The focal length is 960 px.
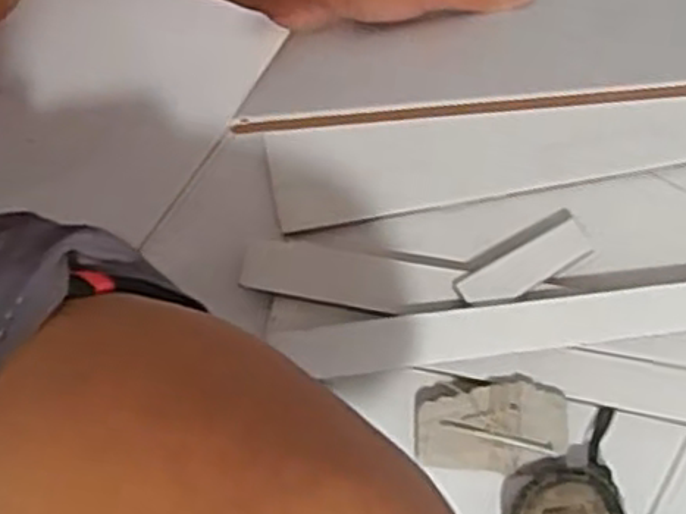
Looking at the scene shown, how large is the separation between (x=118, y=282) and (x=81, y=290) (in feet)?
0.066

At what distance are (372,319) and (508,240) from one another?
0.120m

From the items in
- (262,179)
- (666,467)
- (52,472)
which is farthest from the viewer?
(262,179)

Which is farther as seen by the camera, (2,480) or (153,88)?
(153,88)

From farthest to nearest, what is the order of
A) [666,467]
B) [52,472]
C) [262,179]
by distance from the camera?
[262,179]
[666,467]
[52,472]

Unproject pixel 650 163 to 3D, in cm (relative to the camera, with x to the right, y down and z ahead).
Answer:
(23.4, -7.1, 73.7)

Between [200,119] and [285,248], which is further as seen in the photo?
[200,119]

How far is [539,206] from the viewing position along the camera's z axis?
0.715 metres

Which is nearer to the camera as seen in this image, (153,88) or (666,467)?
(666,467)

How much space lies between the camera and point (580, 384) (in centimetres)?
66.6

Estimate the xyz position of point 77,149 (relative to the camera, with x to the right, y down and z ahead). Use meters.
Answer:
(-0.203, -0.082, 0.732)

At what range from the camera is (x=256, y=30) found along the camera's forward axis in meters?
0.767

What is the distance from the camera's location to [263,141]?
28.83 inches

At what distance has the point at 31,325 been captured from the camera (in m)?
0.371

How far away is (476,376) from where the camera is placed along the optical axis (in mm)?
666

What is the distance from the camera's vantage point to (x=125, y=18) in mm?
777

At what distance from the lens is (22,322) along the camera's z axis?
371 mm

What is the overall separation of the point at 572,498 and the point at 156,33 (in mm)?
476

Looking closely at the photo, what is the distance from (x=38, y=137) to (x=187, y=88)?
0.398 ft

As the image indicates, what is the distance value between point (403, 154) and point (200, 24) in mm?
197

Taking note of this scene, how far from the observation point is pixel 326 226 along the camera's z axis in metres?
0.703

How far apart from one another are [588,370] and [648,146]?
0.191 metres

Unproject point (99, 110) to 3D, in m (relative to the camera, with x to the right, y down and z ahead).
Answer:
(-0.191, -0.114, 0.751)
